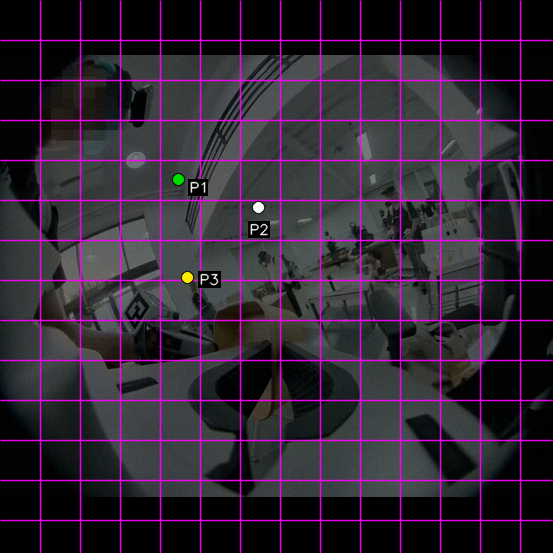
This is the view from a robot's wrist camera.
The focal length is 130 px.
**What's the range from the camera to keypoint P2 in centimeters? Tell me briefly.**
319 cm from the camera.

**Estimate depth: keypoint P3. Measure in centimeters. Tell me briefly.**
Approximately 344 cm.

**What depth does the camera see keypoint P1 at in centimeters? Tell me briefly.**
Around 280 cm.

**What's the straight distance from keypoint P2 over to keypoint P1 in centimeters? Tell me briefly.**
Estimated: 275 cm.

